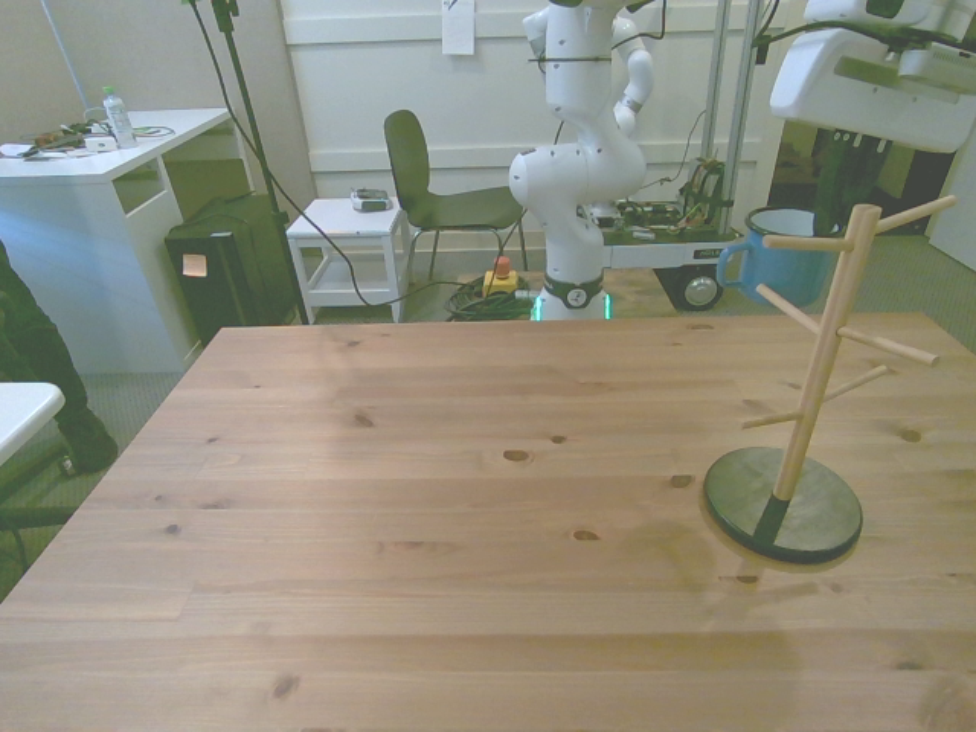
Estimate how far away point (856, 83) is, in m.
0.511
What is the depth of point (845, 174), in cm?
55.3
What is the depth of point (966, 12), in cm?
47.9
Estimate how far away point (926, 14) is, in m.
0.476
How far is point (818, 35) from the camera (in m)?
0.498
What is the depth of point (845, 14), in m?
0.481
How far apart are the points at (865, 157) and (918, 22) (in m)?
0.113
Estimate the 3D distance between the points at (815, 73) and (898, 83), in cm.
9.2
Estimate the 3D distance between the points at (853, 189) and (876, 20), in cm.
14.5
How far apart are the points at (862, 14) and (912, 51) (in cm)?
7.0
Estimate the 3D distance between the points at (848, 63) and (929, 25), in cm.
5.9
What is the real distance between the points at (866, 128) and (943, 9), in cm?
9.6
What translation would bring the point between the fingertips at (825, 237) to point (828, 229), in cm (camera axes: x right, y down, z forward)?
-0.6, -0.4, -1.5
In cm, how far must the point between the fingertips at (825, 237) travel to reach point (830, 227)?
1.7
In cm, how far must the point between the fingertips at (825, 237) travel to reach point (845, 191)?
4.7
